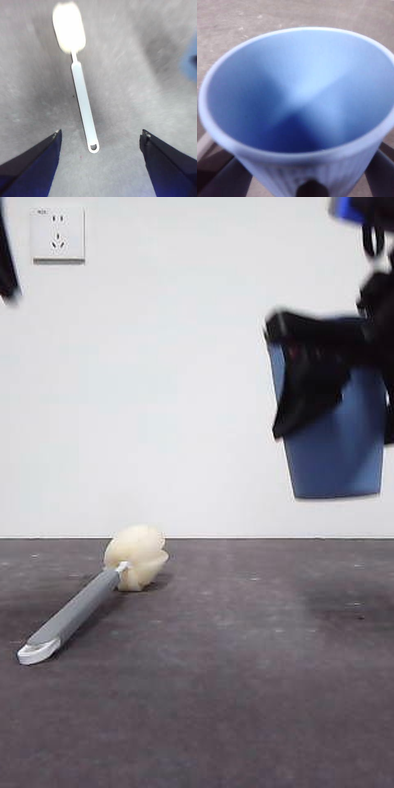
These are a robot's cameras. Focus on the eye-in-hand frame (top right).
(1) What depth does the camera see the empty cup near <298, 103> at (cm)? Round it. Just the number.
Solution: 13
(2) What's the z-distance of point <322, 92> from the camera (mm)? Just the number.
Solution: 124
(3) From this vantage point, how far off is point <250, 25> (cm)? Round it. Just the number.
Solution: 50
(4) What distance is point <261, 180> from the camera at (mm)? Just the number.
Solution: 81
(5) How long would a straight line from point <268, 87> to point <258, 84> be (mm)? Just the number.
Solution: 7
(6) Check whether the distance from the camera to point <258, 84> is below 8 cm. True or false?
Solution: false
